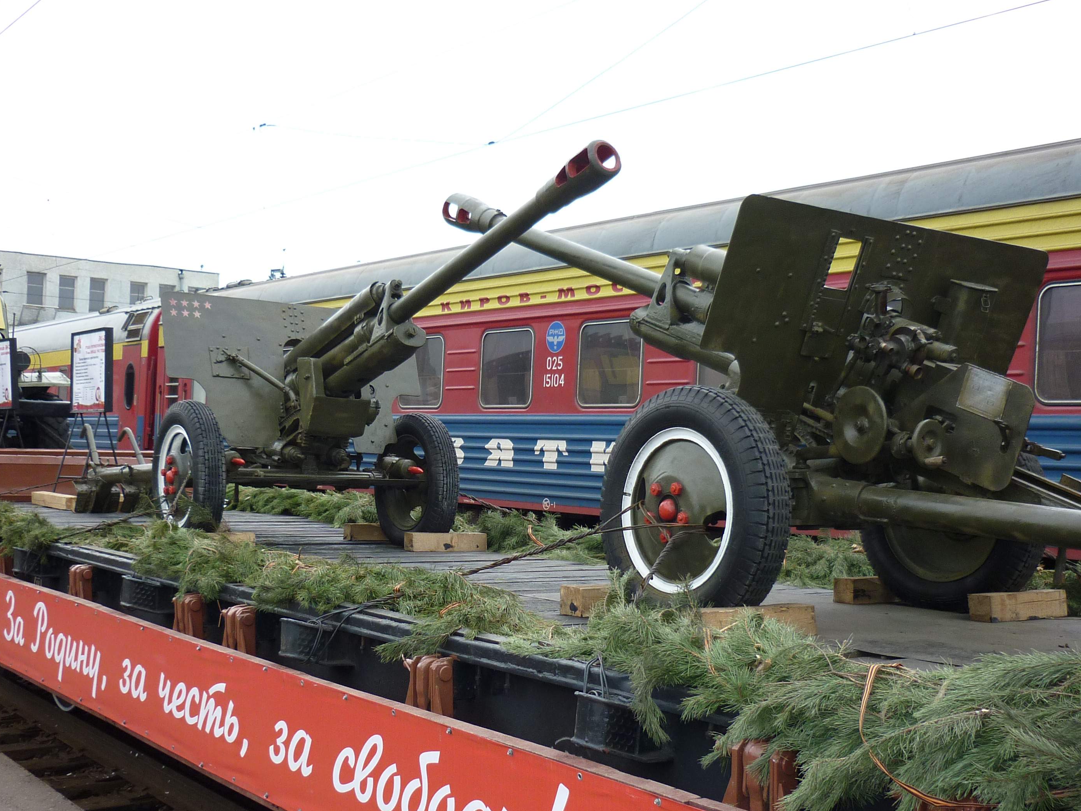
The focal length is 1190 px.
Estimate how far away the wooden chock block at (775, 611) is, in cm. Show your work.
Endpoints: (700, 612), (816, 620)
Actual size ≈ 33.1 cm
Size in pixels = √((816 − 700)² + (620 − 612)²) = 116 px
Distance = focal length × actual size ÷ size in pixels = 1190 × 33.1 ÷ 116 = 339.6 cm
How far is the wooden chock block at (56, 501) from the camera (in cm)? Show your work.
Endpoints: (31, 497), (76, 503)
Actual size ≈ 30.4 cm
Size in pixels = √((76 − 31)² + (503 − 497)²) = 45 px
Distance = focal length × actual size ÷ size in pixels = 1190 × 30.4 ÷ 45 = 803.9 cm
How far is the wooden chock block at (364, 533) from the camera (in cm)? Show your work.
Endpoints: (343, 537), (388, 538)
Actual size ≈ 26.4 cm
Size in pixels = √((388 − 343)² + (538 − 537)²) = 45 px
Distance = focal length × actual size ÷ size in pixels = 1190 × 26.4 ÷ 45 = 698.1 cm
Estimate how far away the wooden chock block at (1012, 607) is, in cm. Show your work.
Endpoints: (968, 608), (1067, 603)
Actual size ≈ 32.6 cm
Size in pixels = √((1067 − 968)² + (608 − 603)²) = 99 px
Distance = focal length × actual size ÷ size in pixels = 1190 × 32.6 ÷ 99 = 391.9 cm
